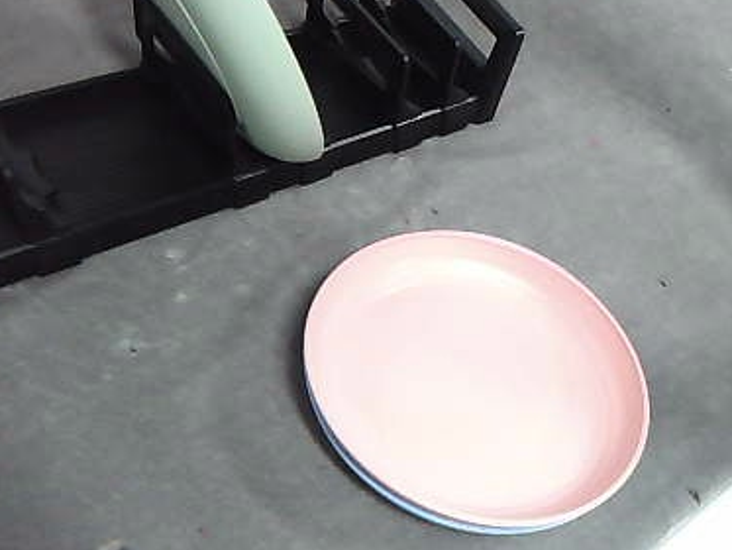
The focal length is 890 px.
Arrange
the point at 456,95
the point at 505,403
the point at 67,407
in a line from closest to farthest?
1. the point at 67,407
2. the point at 505,403
3. the point at 456,95

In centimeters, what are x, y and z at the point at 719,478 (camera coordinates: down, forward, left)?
(12.2, 51.3, -21.3)

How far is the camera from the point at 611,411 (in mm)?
514

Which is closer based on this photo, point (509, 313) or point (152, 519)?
point (152, 519)

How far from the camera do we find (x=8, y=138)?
21.96 inches

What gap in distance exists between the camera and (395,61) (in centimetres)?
58.1

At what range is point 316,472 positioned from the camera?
0.472 meters

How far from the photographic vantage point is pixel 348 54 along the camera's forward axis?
0.639 metres

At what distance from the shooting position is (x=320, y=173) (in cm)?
59.8

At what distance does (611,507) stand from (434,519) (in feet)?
0.368

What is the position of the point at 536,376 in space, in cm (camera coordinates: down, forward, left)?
(6.1, 52.6, -10.2)

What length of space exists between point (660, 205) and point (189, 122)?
0.337 m

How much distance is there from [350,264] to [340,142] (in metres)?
0.105

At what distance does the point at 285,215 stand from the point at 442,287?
0.362ft

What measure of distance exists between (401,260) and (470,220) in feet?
0.267

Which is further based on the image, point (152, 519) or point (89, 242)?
point (89, 242)

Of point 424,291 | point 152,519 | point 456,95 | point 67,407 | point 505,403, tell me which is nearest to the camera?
point 152,519

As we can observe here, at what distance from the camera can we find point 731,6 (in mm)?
834

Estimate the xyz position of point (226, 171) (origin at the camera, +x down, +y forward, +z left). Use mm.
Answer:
(-62, 562, 83)

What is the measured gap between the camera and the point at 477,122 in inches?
26.18

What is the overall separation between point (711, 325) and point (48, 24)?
48.8 centimetres

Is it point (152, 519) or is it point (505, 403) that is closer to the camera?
point (152, 519)

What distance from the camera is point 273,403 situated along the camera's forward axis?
1.618 ft
